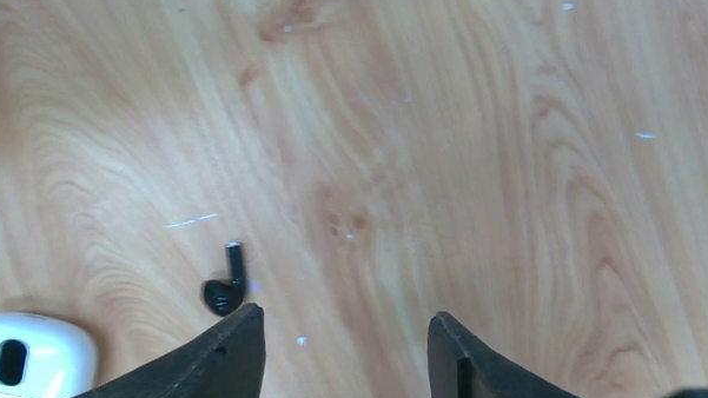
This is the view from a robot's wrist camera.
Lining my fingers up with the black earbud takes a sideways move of 6 centimeters left.
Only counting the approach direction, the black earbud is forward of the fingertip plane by 5 centimeters.
